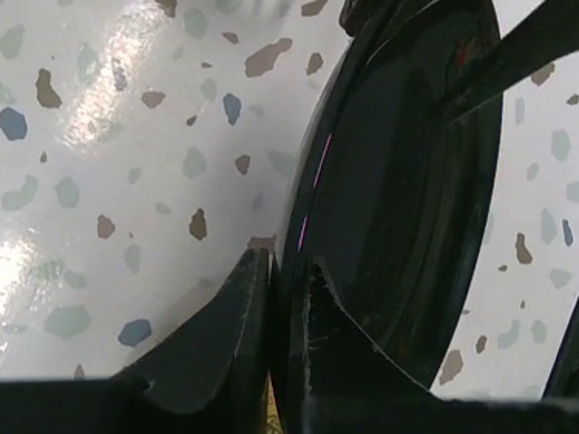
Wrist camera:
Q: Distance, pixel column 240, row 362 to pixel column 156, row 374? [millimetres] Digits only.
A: 12
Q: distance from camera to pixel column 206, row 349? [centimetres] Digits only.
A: 9.0
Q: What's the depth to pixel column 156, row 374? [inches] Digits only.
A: 3.1
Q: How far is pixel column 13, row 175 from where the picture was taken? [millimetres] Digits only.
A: 285
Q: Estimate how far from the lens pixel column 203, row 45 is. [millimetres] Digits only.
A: 305
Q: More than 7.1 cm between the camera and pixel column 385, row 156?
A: yes
